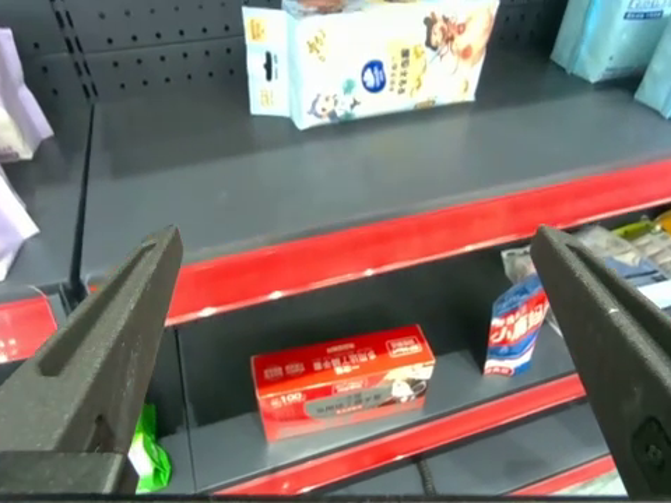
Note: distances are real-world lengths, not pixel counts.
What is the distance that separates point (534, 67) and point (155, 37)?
46.4 cm

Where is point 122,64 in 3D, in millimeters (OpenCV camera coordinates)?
(-243, -212, 510)

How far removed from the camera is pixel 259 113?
19.36 inches

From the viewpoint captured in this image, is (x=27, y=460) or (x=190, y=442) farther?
(x=190, y=442)

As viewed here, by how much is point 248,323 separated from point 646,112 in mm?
662

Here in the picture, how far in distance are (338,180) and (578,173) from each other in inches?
8.35

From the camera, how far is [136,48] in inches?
19.86

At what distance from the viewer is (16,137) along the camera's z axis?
1.353ft

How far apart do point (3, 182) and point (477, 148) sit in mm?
394

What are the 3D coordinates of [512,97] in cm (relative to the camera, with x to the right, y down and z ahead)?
(20.2, -17.7, 52.7)

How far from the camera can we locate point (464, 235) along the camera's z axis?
15.17 inches

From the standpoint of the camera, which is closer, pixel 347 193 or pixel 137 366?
pixel 137 366

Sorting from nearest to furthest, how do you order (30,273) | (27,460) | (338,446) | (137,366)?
(27,460), (137,366), (30,273), (338,446)

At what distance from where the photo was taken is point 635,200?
0.432 m

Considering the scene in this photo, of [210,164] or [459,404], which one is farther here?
[459,404]

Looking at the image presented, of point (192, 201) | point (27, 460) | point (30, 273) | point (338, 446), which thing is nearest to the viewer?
point (27, 460)

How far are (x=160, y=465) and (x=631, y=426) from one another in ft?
2.052

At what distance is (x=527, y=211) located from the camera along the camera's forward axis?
0.398m

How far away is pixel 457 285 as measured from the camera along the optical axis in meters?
0.883

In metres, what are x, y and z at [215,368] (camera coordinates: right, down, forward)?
(-0.203, 0.197, 0.754)

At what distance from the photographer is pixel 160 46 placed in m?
0.510

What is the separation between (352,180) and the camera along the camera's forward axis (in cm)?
39.7

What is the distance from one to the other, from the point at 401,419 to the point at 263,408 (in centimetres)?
21.7
